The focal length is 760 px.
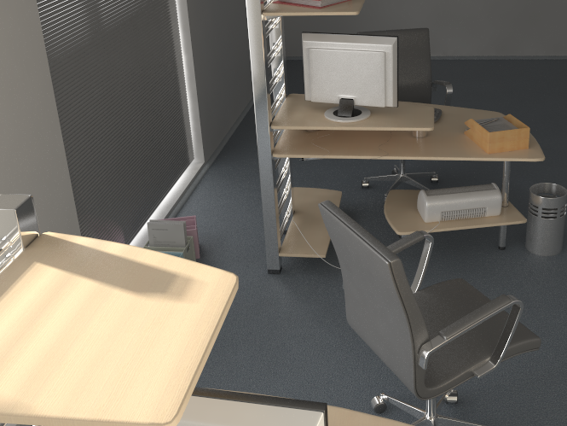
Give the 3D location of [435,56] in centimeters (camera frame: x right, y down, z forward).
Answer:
(166, -170, 810)

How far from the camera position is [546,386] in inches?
130

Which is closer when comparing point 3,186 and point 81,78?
point 3,186

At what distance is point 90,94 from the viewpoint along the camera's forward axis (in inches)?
156

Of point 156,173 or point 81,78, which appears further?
point 156,173

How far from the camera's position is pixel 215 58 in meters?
5.90

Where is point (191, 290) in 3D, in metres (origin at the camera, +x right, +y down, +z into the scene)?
(-0.17, 0.14, 1.41)

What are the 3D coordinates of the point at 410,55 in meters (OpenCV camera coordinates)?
(0.85, -1.05, 5.00)

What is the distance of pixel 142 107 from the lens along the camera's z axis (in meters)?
4.66

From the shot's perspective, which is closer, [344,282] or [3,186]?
[344,282]

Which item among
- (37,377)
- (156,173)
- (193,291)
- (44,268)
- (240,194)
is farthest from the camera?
(240,194)

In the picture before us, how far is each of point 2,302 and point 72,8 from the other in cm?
263

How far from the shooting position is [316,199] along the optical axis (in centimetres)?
482

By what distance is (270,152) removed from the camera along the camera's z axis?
156 inches

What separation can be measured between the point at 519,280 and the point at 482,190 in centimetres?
52

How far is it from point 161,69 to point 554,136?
3.12 metres

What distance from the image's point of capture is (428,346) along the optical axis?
2475mm

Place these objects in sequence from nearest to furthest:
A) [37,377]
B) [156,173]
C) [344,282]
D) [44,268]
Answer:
[37,377]
[44,268]
[344,282]
[156,173]

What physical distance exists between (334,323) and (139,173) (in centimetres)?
160

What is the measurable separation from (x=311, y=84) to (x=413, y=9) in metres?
4.40

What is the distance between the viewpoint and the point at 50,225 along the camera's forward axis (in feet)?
11.4

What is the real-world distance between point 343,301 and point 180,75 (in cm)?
221

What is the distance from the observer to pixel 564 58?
7.83 m
